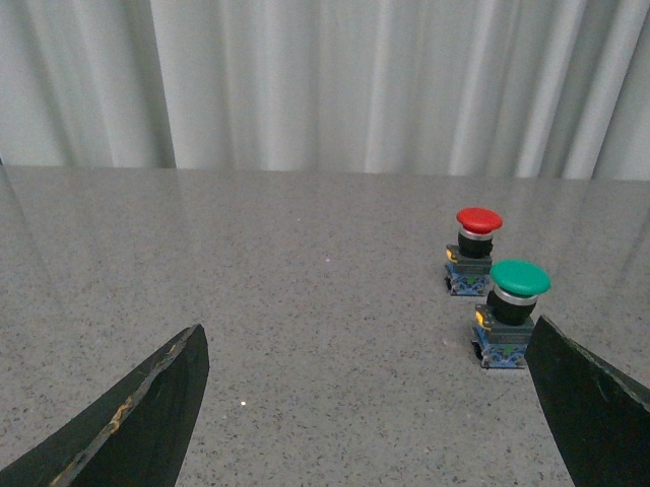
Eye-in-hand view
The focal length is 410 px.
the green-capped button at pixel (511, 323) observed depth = 277 mm.
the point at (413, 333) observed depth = 331 mm.
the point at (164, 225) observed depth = 498 mm.
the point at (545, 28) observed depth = 575 mm.
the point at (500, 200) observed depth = 585 mm.
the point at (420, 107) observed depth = 644 mm.
